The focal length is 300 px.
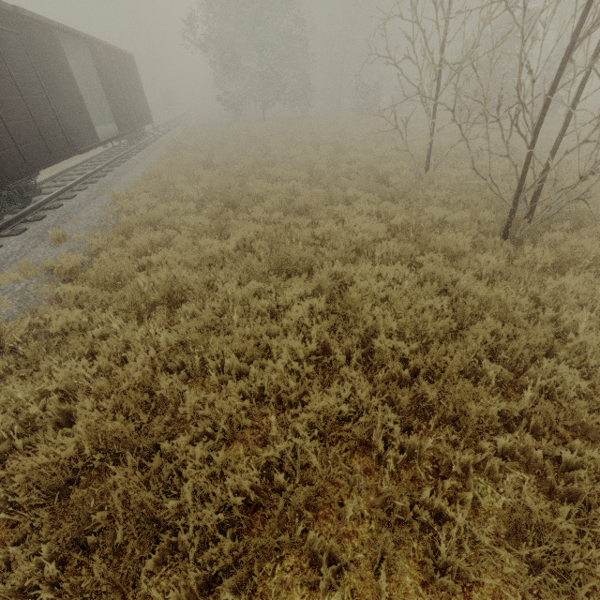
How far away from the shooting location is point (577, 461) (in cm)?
289

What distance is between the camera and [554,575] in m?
2.37

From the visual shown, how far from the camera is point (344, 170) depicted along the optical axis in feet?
38.4

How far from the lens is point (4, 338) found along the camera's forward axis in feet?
14.6

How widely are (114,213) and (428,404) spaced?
32.4ft

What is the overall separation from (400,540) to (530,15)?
87.3 feet

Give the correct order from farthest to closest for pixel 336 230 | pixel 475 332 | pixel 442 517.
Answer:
pixel 336 230 > pixel 475 332 > pixel 442 517

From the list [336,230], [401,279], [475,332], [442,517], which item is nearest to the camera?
[442,517]

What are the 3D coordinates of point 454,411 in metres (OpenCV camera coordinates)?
(1.75, 1.26, 3.40)

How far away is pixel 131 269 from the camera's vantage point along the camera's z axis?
20.6 ft

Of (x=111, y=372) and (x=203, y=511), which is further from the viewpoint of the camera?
(x=111, y=372)

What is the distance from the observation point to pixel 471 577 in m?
2.31

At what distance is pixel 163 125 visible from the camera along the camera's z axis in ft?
104

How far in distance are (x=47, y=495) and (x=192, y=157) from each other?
1721 centimetres

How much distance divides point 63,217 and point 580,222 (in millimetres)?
13174

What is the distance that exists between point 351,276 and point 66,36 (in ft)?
57.6

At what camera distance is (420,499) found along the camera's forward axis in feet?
8.83

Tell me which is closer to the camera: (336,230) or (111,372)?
(111,372)

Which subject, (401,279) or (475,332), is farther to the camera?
(401,279)

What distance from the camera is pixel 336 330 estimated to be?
16.0ft

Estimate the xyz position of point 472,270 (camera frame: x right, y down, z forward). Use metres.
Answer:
(3.22, -0.55, 5.58)

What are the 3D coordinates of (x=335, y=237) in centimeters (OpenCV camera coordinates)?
(81, -143, 688)

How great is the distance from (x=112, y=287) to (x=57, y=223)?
430cm
